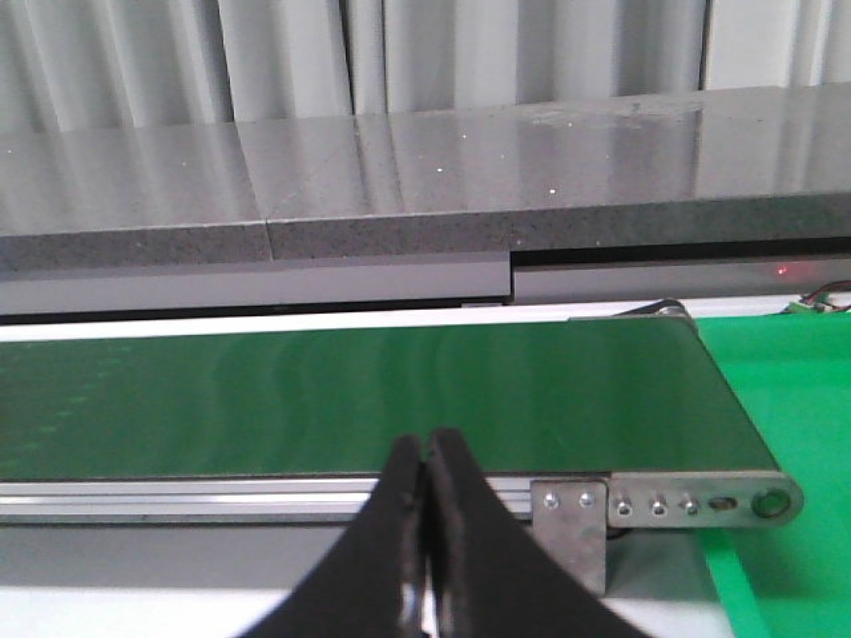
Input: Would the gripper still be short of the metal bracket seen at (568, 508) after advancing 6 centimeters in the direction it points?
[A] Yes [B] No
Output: A
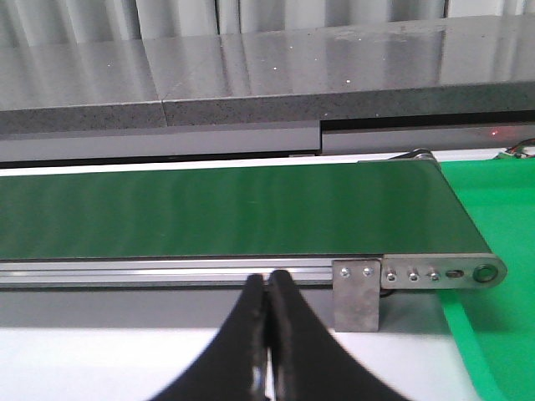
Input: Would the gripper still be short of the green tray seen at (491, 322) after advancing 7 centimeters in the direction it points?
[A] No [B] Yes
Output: B
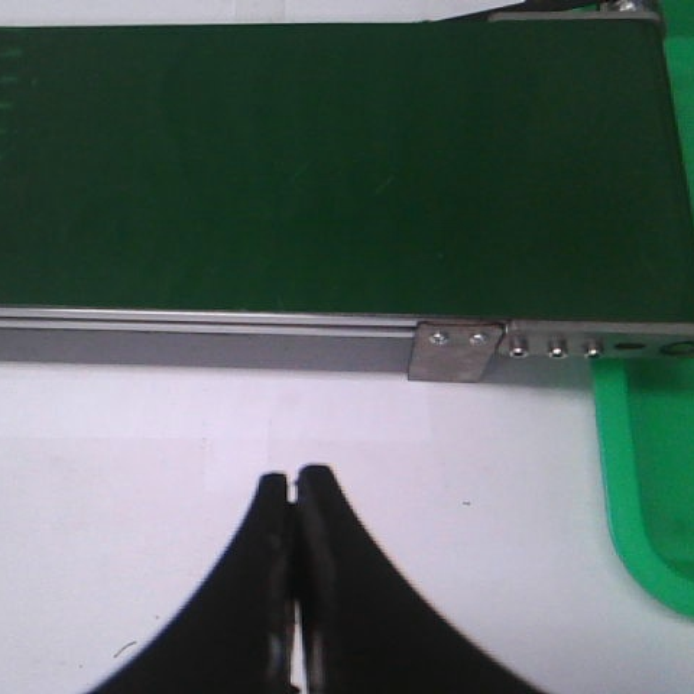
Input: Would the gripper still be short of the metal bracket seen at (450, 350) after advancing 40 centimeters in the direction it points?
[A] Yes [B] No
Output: B
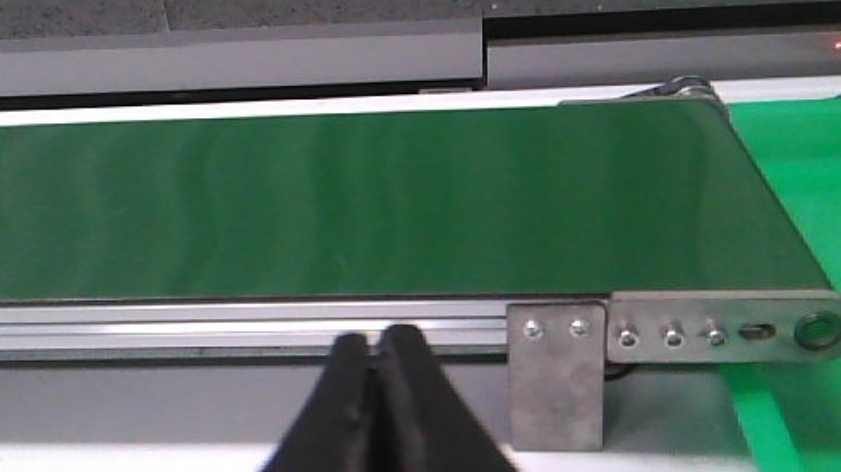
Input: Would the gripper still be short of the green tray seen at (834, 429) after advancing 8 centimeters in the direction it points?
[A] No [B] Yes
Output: B
